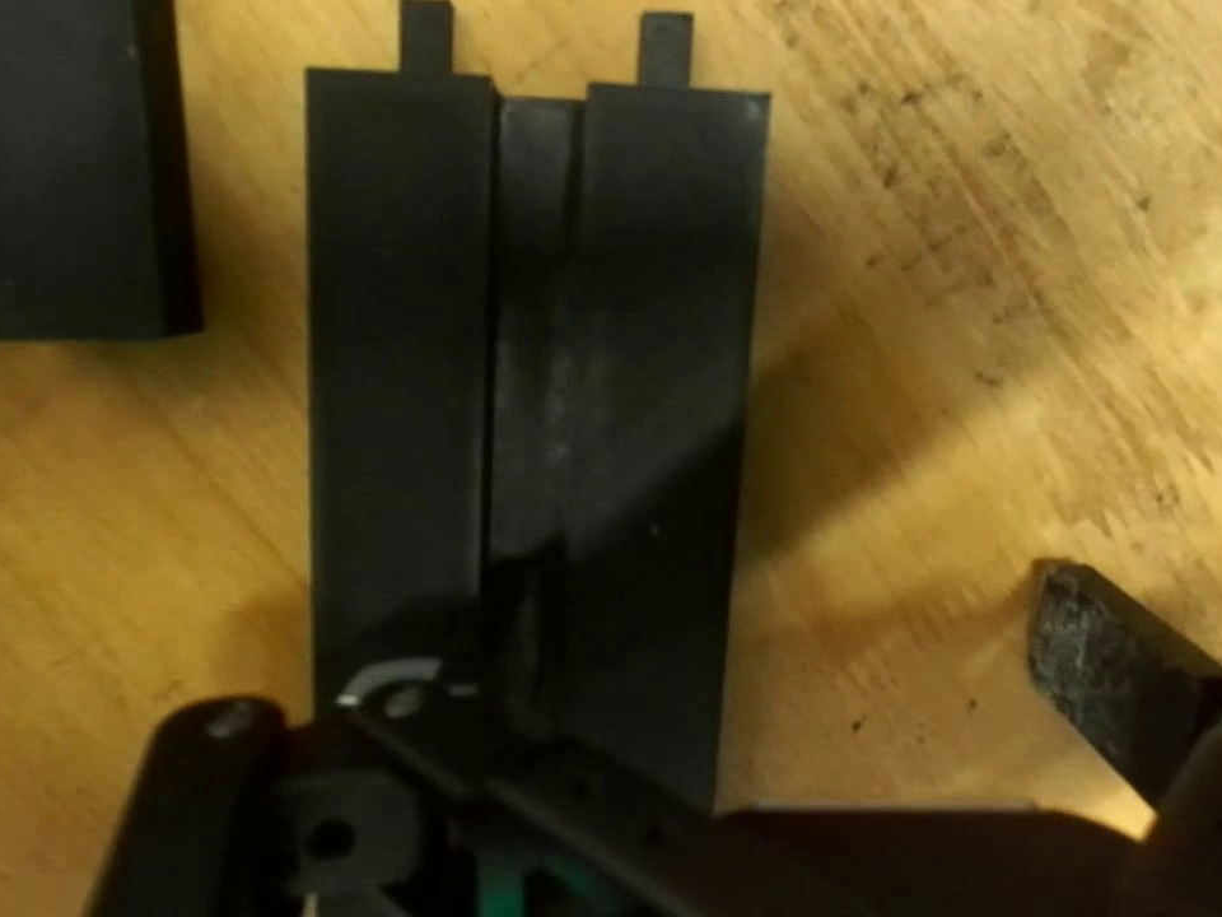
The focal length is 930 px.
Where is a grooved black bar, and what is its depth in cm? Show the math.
Location: (399, 129)
Opposite edges: (400, 75), (400, 614)
Apparent size = 614 − 75 = 539 px
Actual size ≈ 8.1 cm
Depth = focal length × actual size / apparent size = 930 × 8.1 / 539 = 14.0 cm
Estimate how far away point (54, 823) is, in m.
0.16
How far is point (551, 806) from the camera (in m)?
0.09
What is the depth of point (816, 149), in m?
0.14
